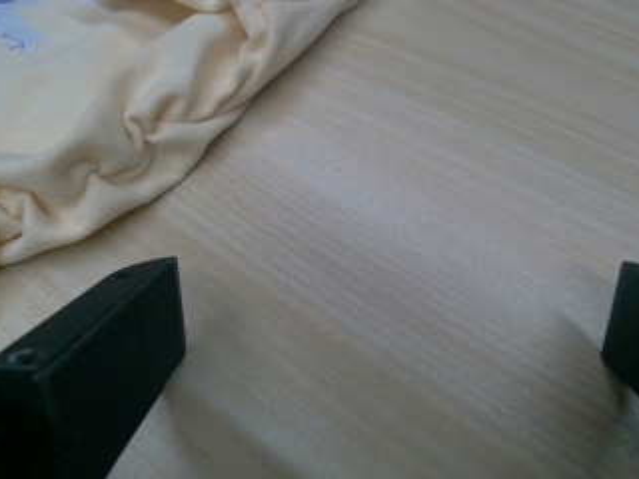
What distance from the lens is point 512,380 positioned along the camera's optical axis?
0.092 meters

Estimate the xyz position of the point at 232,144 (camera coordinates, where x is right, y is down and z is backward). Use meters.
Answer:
(-0.025, -0.027, -0.126)

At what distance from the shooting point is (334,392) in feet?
0.307

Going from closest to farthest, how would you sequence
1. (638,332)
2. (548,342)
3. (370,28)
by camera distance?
(638,332), (548,342), (370,28)

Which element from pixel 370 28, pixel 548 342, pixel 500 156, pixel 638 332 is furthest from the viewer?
pixel 370 28

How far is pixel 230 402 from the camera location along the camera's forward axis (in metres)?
0.094

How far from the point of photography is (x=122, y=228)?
0.115 m

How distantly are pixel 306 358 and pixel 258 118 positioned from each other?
72mm

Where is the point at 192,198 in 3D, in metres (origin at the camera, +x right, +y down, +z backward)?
(-0.034, -0.011, -0.118)

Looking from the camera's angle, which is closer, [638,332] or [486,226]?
[638,332]

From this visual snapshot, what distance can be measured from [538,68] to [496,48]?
0.050ft

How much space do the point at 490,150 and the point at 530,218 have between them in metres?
0.023

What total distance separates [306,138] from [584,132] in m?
0.081

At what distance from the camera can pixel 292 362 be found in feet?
0.318

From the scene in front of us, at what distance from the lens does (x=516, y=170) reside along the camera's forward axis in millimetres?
116

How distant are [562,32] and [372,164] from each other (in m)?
0.085

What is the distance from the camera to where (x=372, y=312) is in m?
0.101

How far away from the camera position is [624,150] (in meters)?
0.117

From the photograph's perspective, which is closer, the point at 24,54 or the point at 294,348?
the point at 294,348

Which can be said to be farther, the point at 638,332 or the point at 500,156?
the point at 500,156

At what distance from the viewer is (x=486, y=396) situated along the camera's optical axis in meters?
0.091

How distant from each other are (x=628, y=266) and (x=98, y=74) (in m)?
0.137

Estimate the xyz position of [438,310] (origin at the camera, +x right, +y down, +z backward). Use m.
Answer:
(0.028, 0.017, -0.100)
